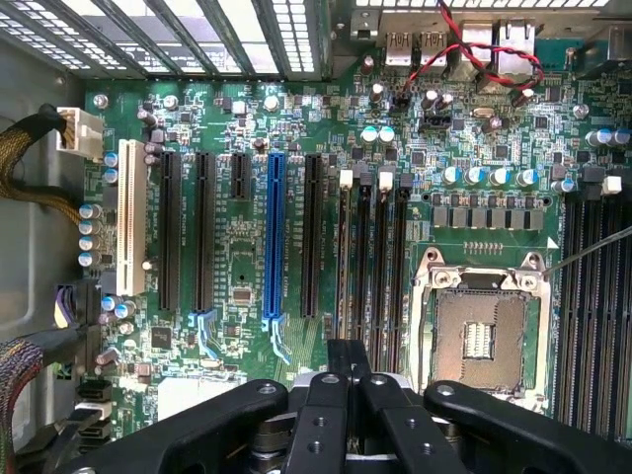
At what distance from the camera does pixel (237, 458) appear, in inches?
3.8 inches

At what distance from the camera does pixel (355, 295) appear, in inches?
8.6 inches

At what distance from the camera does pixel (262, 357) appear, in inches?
8.9 inches

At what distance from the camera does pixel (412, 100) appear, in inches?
8.5 inches

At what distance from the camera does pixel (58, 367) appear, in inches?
7.4 inches

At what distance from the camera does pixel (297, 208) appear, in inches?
8.7 inches

